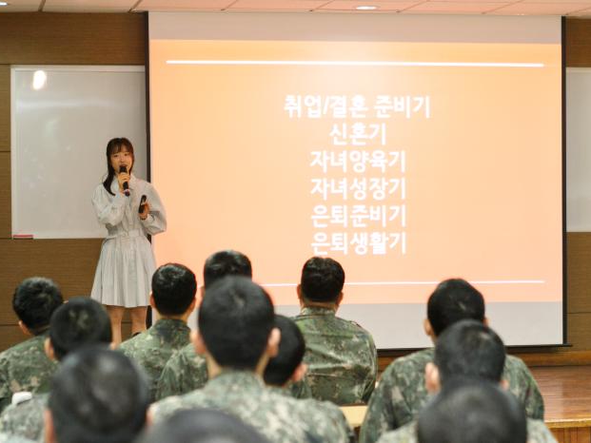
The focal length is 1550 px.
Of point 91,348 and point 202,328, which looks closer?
point 91,348

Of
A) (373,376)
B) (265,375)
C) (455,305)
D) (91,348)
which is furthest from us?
(373,376)

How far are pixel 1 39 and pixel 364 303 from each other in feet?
10.4

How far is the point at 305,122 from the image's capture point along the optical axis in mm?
11036

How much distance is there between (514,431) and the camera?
2.10m

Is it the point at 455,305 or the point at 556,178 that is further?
the point at 556,178

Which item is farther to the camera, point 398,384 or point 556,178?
point 556,178

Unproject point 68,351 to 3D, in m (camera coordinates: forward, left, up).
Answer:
(4.24, 0.62, -0.35)

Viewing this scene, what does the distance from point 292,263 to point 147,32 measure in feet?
6.27

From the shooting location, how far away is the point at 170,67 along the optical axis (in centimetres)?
1077

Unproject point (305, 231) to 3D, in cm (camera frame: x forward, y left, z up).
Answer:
(1100, -7, -7)

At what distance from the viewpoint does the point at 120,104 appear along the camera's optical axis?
10984 mm

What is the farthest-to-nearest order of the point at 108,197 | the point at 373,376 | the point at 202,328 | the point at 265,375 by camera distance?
the point at 108,197
the point at 373,376
the point at 265,375
the point at 202,328

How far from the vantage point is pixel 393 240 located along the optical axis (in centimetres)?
1117

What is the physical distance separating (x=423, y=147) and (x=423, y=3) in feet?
3.88

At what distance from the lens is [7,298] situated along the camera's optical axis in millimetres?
10777

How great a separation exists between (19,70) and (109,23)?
0.72m

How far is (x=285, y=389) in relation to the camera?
412 cm

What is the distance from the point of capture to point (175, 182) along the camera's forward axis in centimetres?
1081

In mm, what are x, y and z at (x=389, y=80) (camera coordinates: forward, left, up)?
(11186, -679, 1019)

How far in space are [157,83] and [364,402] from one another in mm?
5165

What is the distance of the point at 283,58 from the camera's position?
11.0m

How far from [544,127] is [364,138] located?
1.41 metres
